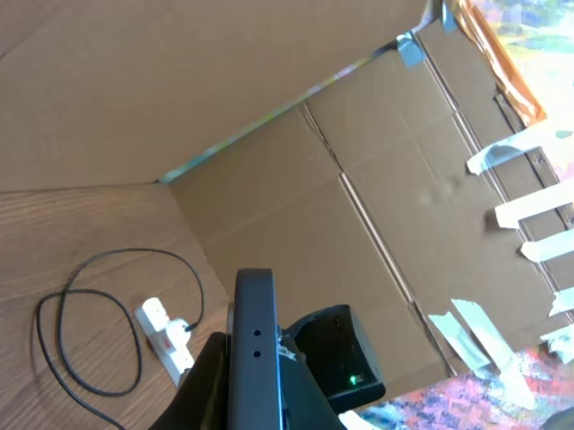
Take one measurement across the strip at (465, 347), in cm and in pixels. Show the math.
Physical size: about 16.6 cm
Edges: (439, 315), (481, 367)
Size in the image = sqrt((481 - 439)^2 + (367 - 315)^2) = 67 px
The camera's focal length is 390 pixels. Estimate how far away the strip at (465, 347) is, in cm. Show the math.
Depth = focal length * physical size / size in the image = 390 * 16.6 / 67 = 96.6 cm
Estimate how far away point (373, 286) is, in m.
1.009
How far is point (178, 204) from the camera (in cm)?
112.1
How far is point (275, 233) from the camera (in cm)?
106.1
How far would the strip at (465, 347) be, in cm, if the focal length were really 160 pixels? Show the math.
Depth = focal length * physical size / size in the image = 160 * 16.6 / 67 = 39.6 cm
